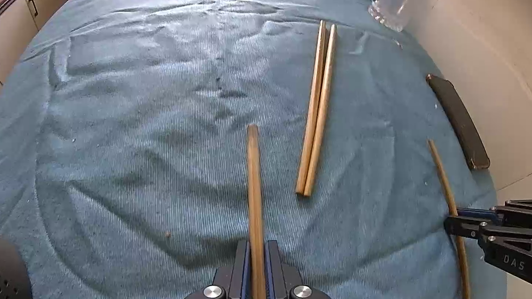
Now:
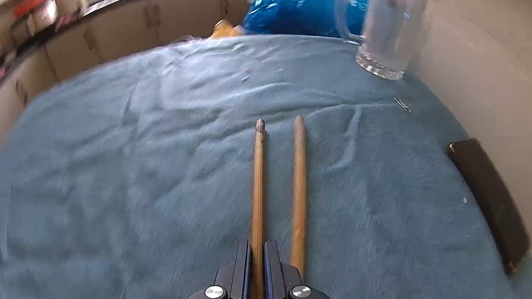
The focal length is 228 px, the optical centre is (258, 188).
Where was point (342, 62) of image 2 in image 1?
[358, 8]
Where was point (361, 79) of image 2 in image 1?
[370, 21]
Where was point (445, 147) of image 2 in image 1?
[425, 75]
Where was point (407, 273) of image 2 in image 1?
[396, 115]
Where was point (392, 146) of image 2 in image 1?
[386, 58]
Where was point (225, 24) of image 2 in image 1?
out of view
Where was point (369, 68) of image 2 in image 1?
[377, 17]
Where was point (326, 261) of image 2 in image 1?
[348, 88]
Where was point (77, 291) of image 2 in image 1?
[167, 79]
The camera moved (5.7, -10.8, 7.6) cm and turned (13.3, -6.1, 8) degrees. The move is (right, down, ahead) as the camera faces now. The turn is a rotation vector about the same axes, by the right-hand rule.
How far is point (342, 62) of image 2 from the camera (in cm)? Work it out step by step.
Match in image 1: (358, 8)
Lens distortion: too large to triangulate
Estimated depth ≈ 27.0 cm
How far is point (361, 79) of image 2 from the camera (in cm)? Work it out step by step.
Match in image 1: (370, 21)
Lens distortion: too large to triangulate
Estimated depth ≈ 24.5 cm
